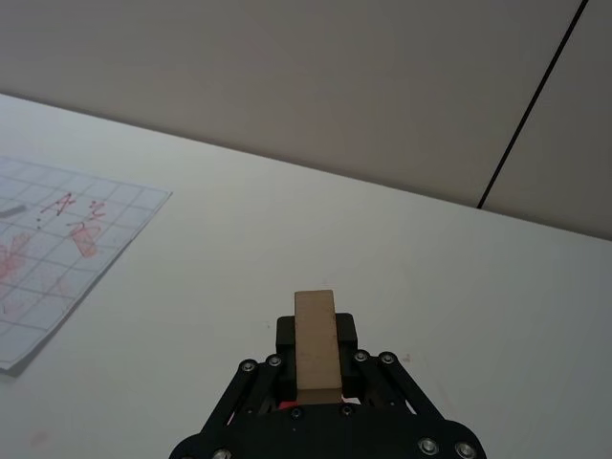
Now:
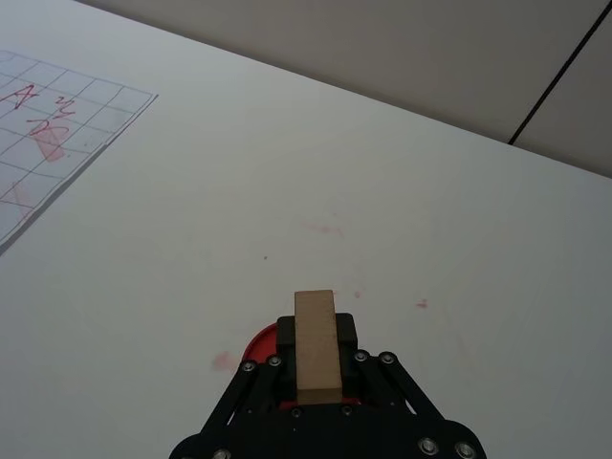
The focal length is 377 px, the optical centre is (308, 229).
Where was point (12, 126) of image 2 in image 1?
[55, 230]
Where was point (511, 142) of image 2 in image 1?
[479, 206]
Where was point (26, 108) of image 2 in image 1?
[66, 214]
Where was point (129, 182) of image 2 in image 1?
[152, 270]
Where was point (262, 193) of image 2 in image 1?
[264, 271]
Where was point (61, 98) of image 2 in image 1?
[94, 203]
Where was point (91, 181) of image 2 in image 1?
[120, 271]
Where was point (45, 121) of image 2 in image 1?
[81, 224]
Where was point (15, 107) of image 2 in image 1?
[57, 214]
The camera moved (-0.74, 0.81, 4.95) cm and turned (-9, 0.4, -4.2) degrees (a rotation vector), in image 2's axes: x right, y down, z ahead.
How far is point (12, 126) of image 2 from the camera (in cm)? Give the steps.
Match in image 1: (55, 230)
Lens distortion: small
Corrected for the turn = (55, 230) rotated by (9, -0.4, 4.2) degrees = (50, 151)
Shift in x = 50 − 12 = 38 px
Pixels from centre = 50 − 308 = -258 px
Depth = (focal length × move right − pixels from centre × move ahead) ÷ shift = (377 × (-0.74) − (-258) × 4.95) ÷ 38 = (-278.98 − (-1277.1)) ÷ 38 = 998.12 ÷ 38 = 26.3 cm
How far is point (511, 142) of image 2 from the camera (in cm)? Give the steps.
Match in image 1: (479, 206)
Lens distortion: small
Corrected for the turn = (479, 206) rotated by (9, -0.4, 4.2) degrees = (483, 159)
Shift in x = 483 − 511 = -28 px
Pixels from centre = 483 − 308 = 175 px
Depth = (focal length × move right − pixels from centre × move ahead) ÷ shift = (377 × (-0.74) − 175 × 4.95) ÷ (-28) = (-278.98 − 866.25) ÷ (-28) = -1145.23 ÷ (-28) = 40.9 cm
